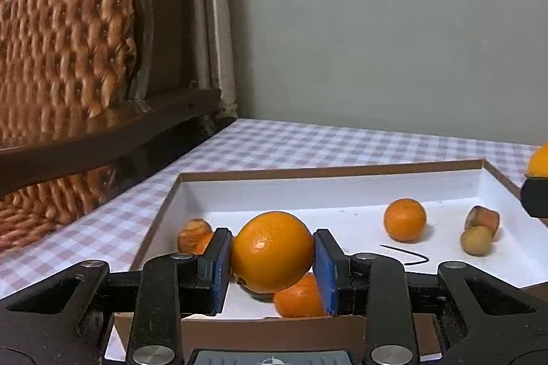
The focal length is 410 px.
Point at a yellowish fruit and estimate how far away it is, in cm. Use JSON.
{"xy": [274, 249], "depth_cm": 13.5}
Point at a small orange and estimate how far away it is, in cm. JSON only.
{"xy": [404, 220], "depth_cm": 33.7}
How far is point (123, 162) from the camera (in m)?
0.63
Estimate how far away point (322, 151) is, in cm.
58.2
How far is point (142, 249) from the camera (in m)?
0.29
